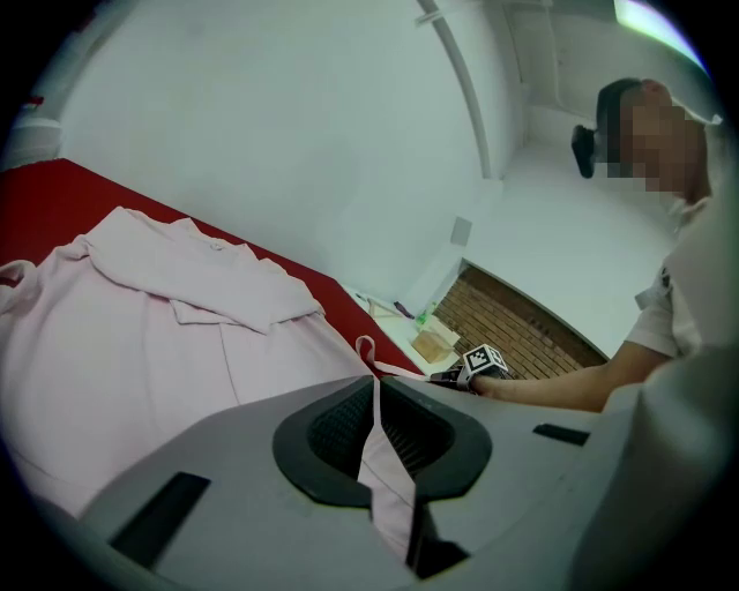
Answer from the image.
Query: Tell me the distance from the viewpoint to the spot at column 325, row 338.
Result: 32.6 centimetres
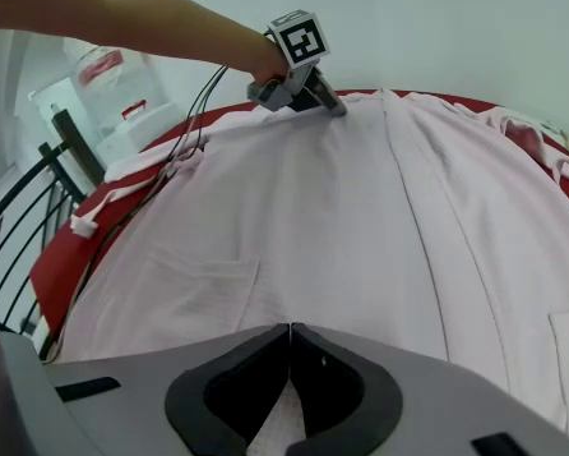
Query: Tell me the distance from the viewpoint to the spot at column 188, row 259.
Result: 15.5 centimetres
